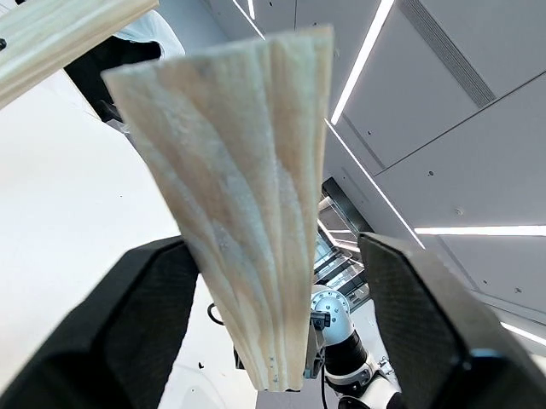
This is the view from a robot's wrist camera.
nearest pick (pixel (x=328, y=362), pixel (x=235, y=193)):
pixel (x=235, y=193)
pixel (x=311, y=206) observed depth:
7 cm
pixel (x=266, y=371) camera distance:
13 cm
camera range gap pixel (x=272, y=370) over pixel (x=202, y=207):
5 cm
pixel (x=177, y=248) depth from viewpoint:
8 cm
